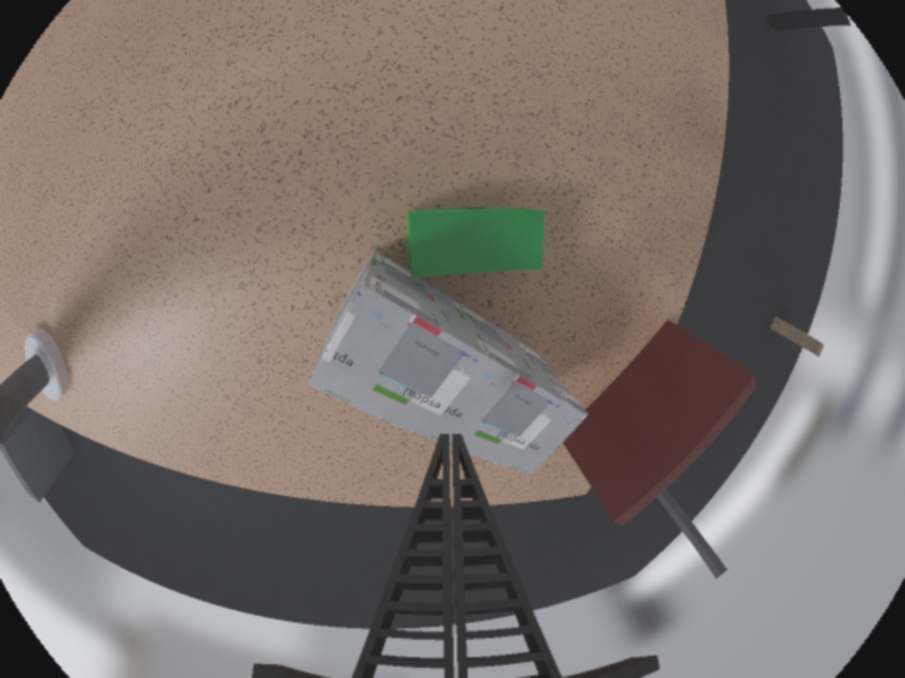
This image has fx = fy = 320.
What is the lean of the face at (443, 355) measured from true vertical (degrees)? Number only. 90
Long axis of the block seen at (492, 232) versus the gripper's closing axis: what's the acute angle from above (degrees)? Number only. 1
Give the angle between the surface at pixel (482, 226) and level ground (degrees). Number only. 0
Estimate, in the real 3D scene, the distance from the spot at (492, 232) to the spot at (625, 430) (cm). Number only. 21
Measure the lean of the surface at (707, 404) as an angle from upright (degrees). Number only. 0
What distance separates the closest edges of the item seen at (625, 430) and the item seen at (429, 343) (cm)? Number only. 10
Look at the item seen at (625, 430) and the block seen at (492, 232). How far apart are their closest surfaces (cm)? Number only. 17
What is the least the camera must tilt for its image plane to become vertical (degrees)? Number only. 63
